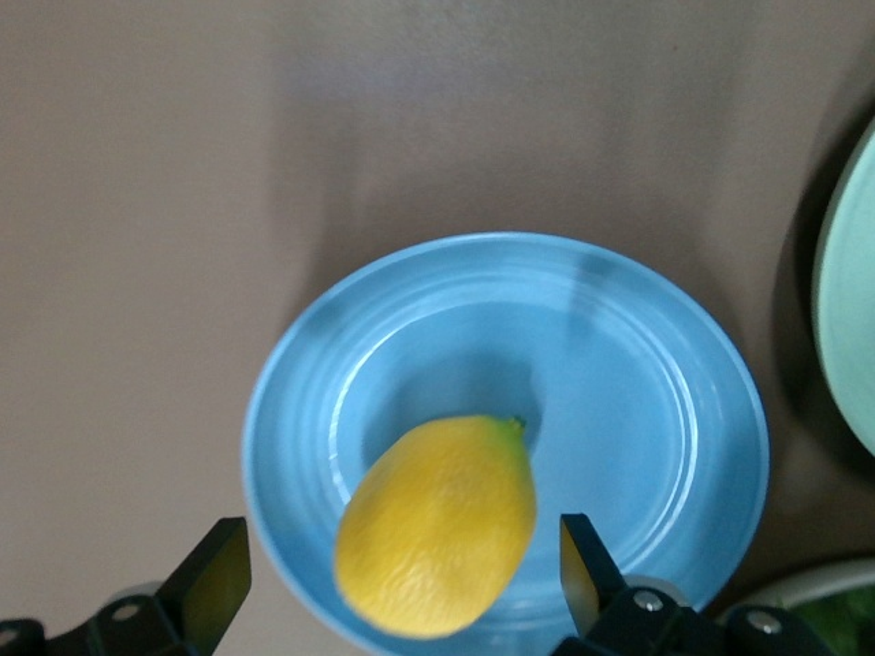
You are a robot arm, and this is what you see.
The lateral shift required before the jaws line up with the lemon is 0.010 metres right.
